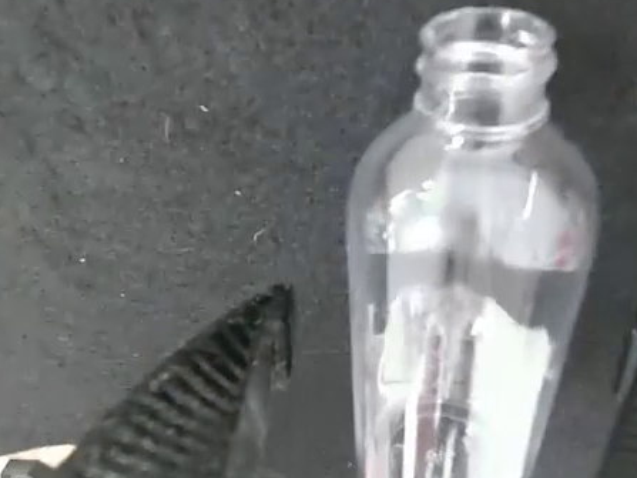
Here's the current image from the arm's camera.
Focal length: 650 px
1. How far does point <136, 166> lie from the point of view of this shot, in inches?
5.8 inches
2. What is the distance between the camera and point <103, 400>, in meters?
0.210 meters
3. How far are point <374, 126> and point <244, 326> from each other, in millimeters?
46 millimeters
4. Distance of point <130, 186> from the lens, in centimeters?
15.1 centimeters
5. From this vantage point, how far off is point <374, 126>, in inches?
5.0 inches
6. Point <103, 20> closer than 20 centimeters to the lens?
Yep
